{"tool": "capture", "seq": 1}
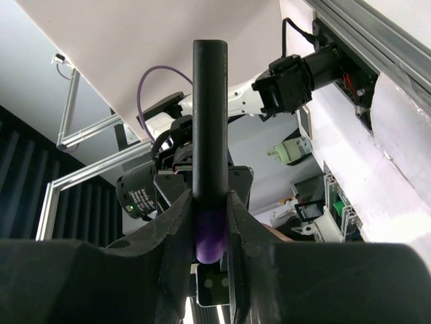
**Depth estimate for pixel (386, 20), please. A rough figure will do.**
Roughly 318 millimeters.

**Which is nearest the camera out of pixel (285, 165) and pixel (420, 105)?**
Pixel (420, 105).

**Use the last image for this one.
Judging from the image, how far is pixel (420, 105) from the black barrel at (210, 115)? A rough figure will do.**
Roughly 317 millimeters.

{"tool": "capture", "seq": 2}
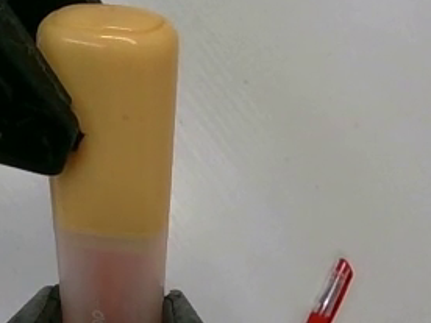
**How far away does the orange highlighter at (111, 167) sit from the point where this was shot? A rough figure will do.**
Roughly 107 millimeters.

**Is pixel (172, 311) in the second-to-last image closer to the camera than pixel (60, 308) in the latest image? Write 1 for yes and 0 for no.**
1

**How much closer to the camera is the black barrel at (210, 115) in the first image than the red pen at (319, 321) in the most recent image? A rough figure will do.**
260 millimeters.

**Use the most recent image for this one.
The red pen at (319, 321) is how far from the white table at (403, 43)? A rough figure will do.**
Roughly 186 millimeters.

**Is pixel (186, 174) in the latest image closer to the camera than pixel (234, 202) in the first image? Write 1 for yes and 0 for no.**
0

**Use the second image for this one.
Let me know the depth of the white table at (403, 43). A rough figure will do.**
Roughly 417 millimeters.

